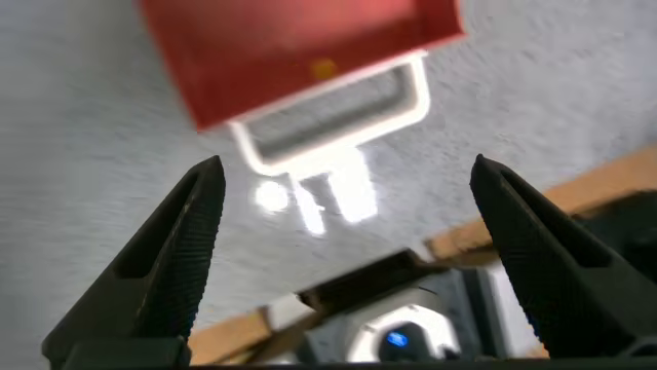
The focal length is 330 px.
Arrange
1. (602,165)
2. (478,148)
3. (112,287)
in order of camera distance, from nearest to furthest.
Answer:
(112,287), (478,148), (602,165)

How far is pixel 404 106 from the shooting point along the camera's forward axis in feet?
0.969

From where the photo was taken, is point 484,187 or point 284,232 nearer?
point 484,187

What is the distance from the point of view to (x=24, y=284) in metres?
0.275

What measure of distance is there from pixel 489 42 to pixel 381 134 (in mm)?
135

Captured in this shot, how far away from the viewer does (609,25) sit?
1.021 ft

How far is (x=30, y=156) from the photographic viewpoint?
25.0 centimetres

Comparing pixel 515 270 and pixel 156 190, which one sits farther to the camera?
pixel 156 190

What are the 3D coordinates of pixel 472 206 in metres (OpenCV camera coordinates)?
(0.155, 0.023, 0.340)

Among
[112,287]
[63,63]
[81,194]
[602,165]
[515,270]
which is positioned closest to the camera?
[112,287]

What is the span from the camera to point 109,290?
2.73 inches

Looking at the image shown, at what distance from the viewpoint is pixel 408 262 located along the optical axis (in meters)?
0.445

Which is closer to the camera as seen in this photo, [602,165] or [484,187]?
[484,187]

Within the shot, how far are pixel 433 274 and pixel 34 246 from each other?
0.413 m

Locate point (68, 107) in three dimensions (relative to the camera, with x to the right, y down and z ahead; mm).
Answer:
(-190, -57, 245)

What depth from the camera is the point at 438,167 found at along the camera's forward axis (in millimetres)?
319

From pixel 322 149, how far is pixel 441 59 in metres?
0.135

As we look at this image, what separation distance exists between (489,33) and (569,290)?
28.6 centimetres

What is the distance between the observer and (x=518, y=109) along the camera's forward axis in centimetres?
31.8

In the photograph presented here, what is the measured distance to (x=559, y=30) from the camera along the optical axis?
11.94 inches

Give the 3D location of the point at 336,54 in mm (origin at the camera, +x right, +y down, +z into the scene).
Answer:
(11, -105, 271)

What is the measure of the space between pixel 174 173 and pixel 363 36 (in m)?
0.193

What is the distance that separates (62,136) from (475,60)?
0.347 meters
